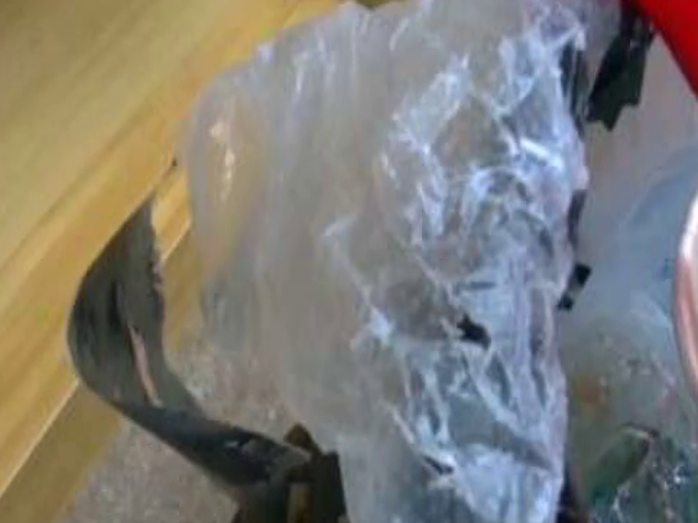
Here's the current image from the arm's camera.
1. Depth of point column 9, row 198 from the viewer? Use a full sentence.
The distance from the camera to point column 9, row 198 is 373 mm.
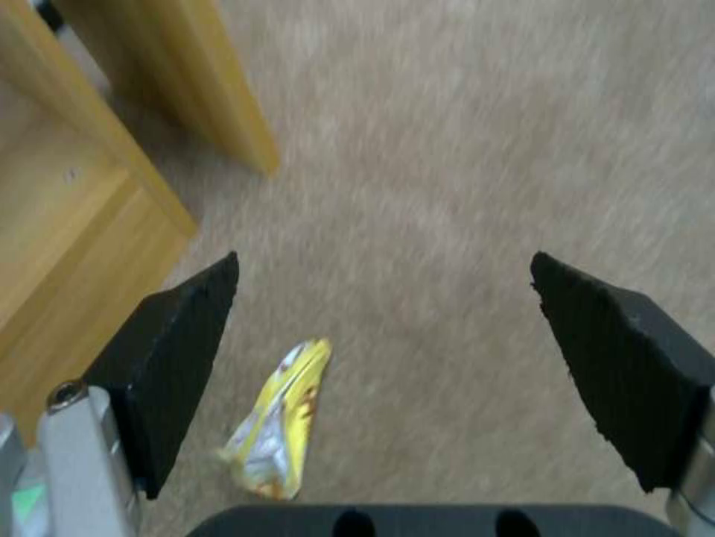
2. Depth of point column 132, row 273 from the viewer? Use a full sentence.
The distance from the camera to point column 132, row 273 is 352 mm.
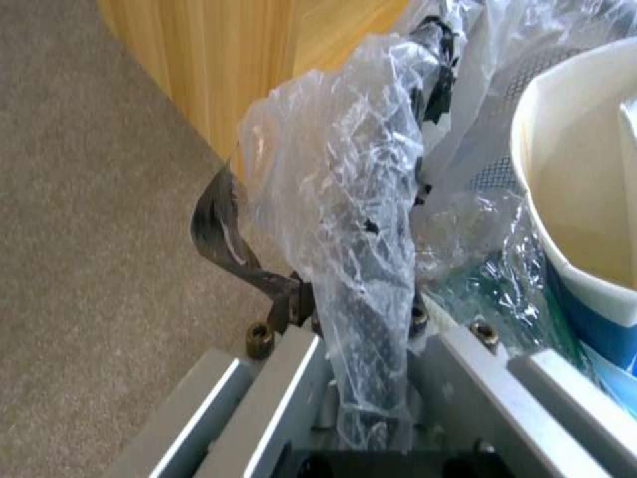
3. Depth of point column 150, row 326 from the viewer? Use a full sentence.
The distance from the camera to point column 150, row 326 is 381 mm.
